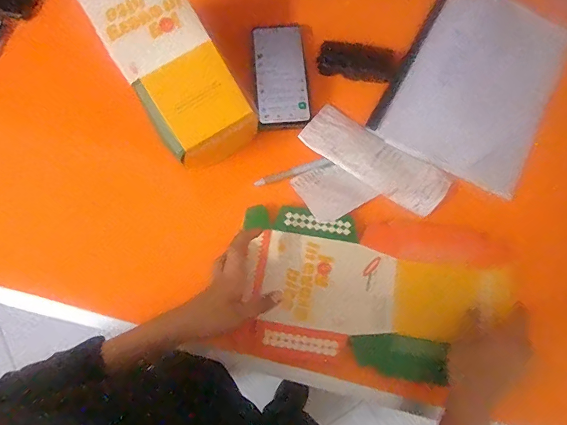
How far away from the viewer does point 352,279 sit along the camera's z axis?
46.5 cm

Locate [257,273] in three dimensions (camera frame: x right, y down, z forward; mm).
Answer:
(-30, 71, 456)

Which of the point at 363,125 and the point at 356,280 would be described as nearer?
the point at 356,280

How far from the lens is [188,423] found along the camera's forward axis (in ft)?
1.26

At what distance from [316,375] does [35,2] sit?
2.252ft

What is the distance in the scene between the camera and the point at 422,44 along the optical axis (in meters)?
0.57

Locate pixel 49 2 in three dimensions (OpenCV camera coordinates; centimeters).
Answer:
(-35.9, -32.4, 60.4)

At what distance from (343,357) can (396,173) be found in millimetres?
234

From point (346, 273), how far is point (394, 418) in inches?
6.18

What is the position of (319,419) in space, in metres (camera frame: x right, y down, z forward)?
(0.036, 0.209, 0.396)

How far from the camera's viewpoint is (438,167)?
0.51m

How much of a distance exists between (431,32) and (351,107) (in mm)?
169

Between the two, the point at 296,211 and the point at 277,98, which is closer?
the point at 296,211

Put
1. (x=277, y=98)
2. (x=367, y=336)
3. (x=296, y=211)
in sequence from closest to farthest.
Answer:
(x=367, y=336), (x=296, y=211), (x=277, y=98)

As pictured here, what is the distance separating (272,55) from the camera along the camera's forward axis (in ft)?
1.83

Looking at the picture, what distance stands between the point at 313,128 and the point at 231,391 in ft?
1.11

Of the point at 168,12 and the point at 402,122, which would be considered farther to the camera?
the point at 402,122

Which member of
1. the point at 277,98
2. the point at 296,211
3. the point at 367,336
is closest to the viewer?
the point at 367,336

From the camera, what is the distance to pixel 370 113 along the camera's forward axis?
539 millimetres

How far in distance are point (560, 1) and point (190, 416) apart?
0.76m

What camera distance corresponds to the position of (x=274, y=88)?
54.4 centimetres

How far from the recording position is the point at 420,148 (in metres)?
0.52

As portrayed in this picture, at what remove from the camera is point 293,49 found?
558mm
